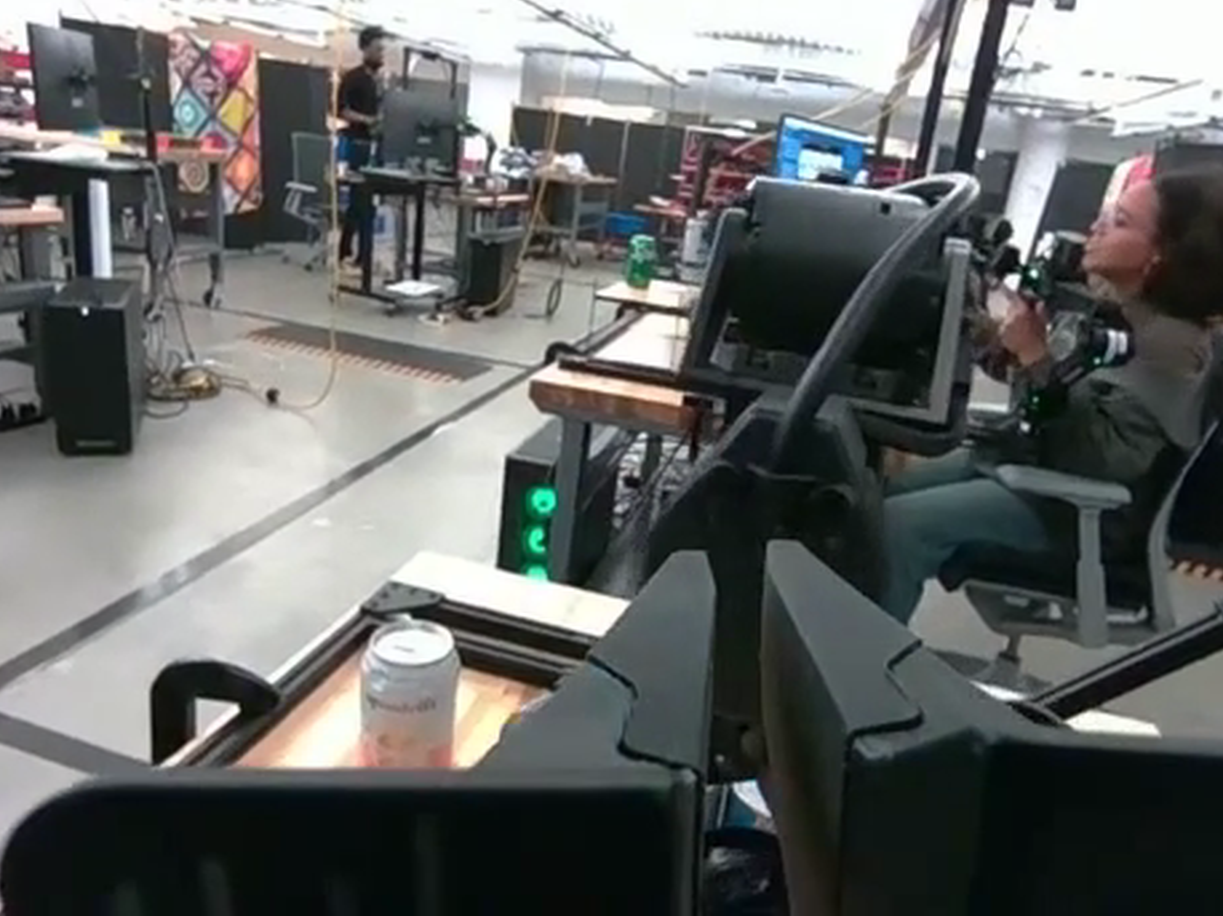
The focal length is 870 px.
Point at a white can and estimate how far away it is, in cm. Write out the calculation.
Pixel: (409, 666)
Opposite edges: (361, 694), (457, 694)
Apparent size = 457 - 361 = 96 px
Real size: about 6.2 cm
Depth = focal length * real size / apparent size = 870 * 6.2 / 96 = 56.2 cm
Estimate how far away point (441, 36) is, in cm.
543.7
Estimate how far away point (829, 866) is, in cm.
7.8
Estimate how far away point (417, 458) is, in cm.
359.2
